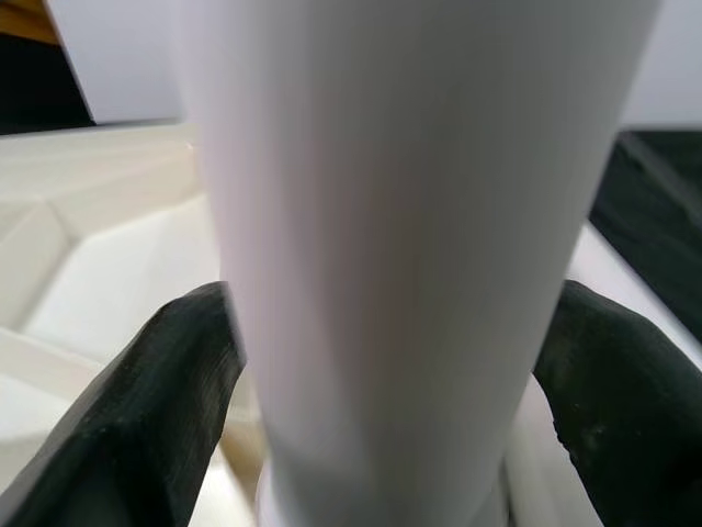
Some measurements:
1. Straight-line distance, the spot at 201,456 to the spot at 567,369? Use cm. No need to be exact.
6
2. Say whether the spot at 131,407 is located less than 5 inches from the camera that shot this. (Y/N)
Y.
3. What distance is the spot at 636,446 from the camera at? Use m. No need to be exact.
0.07
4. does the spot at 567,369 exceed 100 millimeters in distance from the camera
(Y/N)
N.
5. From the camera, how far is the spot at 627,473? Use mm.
66
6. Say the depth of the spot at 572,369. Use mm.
75
